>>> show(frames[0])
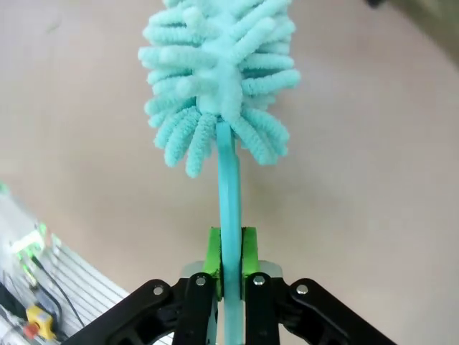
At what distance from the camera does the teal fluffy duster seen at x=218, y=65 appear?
10.1 centimeters from the camera.
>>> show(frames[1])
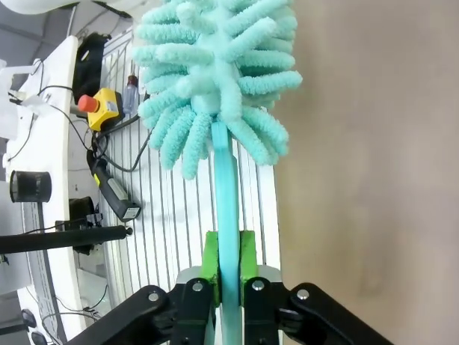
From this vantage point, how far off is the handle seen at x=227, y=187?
Looks like 11.5 centimeters.
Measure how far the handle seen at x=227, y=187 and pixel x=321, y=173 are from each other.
About 16.1 centimeters.
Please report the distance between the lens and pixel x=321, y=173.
Looks like 24.9 centimeters.
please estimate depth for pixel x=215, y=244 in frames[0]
Approximately 12.5 centimeters.
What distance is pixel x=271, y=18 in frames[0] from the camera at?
Estimated at 9.6 centimeters.
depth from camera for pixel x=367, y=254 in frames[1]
22.1 centimeters.
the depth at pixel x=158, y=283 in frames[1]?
Somewhere near 52.0 centimeters.
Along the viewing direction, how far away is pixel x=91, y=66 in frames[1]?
That's 96.3 centimeters.
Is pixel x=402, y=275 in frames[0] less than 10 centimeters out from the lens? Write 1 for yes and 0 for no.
0
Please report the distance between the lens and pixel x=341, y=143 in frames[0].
It's roughly 23.2 centimeters from the lens.
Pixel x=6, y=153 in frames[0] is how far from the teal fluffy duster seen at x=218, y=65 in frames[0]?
Somewhere around 37.9 centimeters.
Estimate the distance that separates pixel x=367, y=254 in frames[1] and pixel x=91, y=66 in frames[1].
I'd say 114.5 centimeters.
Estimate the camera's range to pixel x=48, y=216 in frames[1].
57.7 centimeters from the camera.
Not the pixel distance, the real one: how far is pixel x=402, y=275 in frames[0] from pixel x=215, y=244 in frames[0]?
They're about 26.0 centimeters apart.
